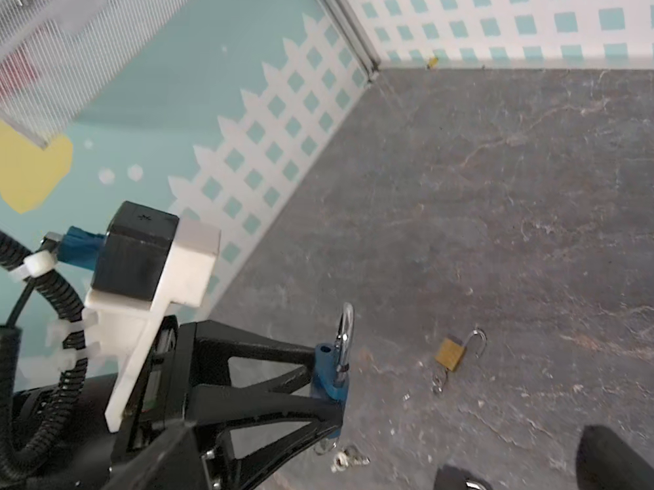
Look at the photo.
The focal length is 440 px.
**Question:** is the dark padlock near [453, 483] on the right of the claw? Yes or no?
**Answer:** Yes

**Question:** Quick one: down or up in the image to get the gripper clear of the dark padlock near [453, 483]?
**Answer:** Up

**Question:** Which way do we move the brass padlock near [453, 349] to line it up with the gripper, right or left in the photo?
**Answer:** Left

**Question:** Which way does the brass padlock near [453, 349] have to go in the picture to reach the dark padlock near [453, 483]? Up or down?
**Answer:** Down

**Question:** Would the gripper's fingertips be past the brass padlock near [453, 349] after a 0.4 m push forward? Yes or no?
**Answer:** Yes

